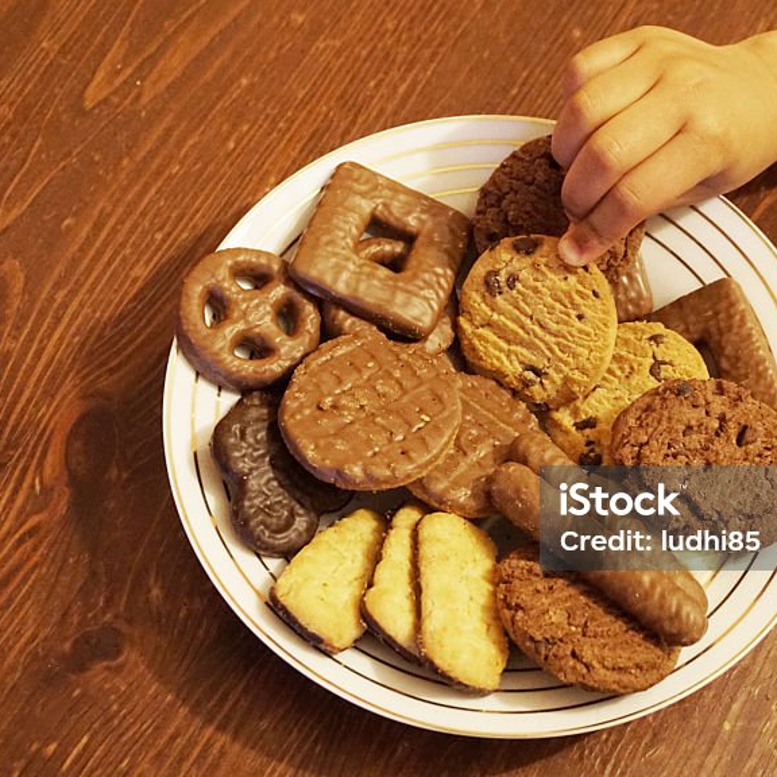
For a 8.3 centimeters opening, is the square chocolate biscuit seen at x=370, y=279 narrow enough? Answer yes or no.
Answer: Yes.
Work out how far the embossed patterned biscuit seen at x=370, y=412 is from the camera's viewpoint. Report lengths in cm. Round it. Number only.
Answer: 47
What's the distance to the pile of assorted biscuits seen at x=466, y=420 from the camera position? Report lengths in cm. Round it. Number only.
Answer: 49
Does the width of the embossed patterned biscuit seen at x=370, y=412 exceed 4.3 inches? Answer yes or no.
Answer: No.
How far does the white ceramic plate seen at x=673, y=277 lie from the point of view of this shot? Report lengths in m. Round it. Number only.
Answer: 0.50
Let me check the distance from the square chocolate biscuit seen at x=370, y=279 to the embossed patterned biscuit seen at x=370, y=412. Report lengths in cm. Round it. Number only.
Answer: 5
